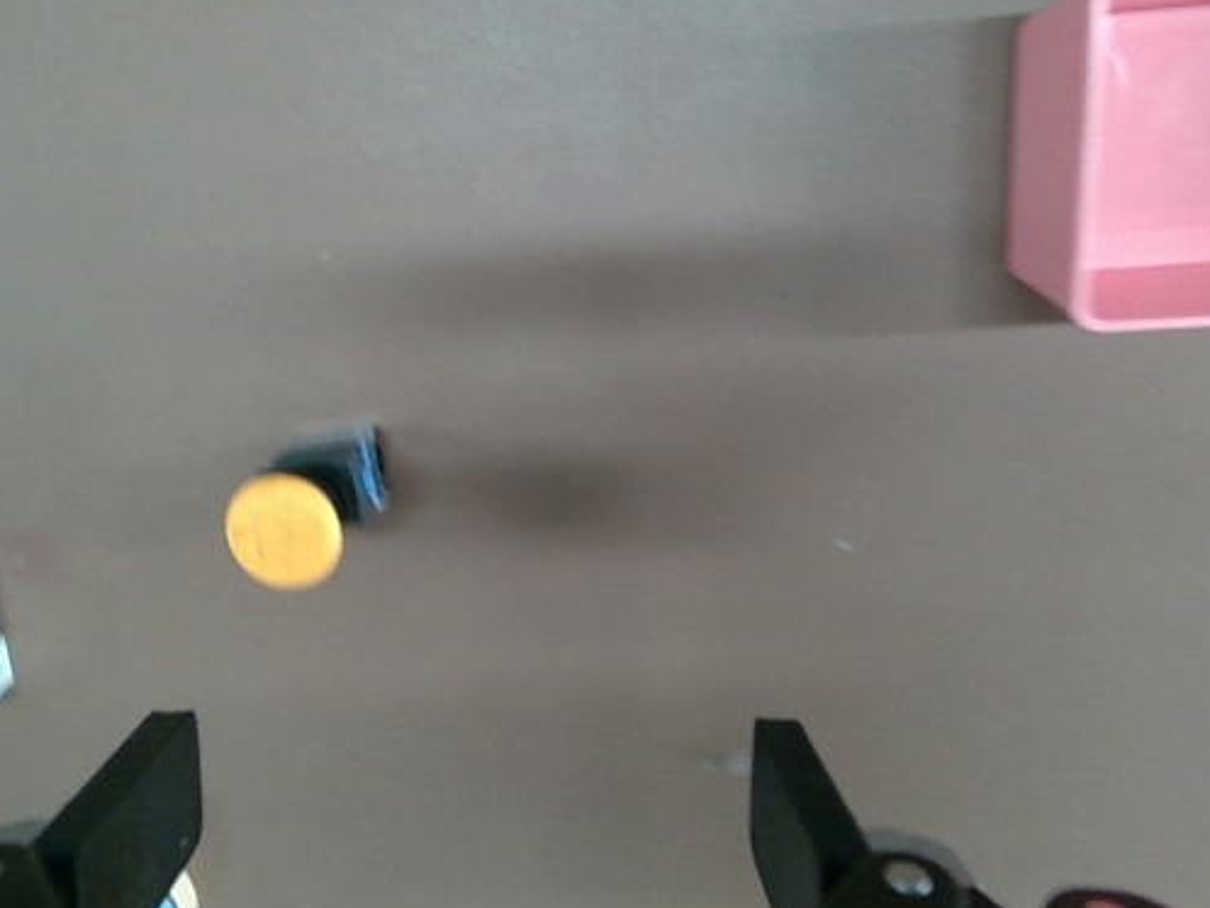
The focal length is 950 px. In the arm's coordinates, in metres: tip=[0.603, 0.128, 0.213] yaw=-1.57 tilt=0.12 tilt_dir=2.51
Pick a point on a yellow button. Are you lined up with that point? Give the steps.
Yellow button: pixel (283, 524)
Spot straight below the gripper: (553, 431)
Offset right in the image ≈ -0.085 m
Offset up in the image ≈ -0.012 m
Image right, in the arm's axes = (cos(yaw), sin(yaw)) = (cos(-1.57), sin(-1.57)) = (0.001, -1.000)
Image up, in the arm's axes = (-sin(yaw), cos(yaw)) = (1.000, 0.001)
Move = offset right × image right + offset up × image up = -0.085 × (0.001, -1.000) + (-0.012) × (1.000, 0.001) = (-0.012, 0.085) m
Goal = tip + move = (0.603, 0.128) + (-0.012, 0.085) = (0.591, 0.213) m
Length of the move = √((-0.012)² + 0.085²) = 0.086 m
Lined up (within 0.02 m)? 0.086 ≥ 0.02, so no
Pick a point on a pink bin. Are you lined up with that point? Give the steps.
Pink bin: pixel (1164, 127)
Spot straight below the gripper: (553, 431)
Offset right in the image ≈ 0.222 m
Offset up in the image ≈ 0.115 m
Image right, in the arm's axes = (cos(yaw), sin(yaw)) = (cos(-1.57), sin(-1.57)) = (0.001, -1.000)
Image up, in the arm's axes = (-sin(yaw), cos(yaw)) = (1.000, 0.001)
Move = offset right × image right + offset up × image up = 0.222 × (0.001, -1.000) + 0.115 × (1.000, 0.001) = (0.115, -0.222) m
Goal = tip + move = (0.603, 0.128) + (0.115, -0.222) = (0.718, -0.094) m
Length of the move = √(0.115² + (-0.222)²) = 0.250 m
Lined up (within 0.02 m)? 0.250 ≥ 0.02, so no
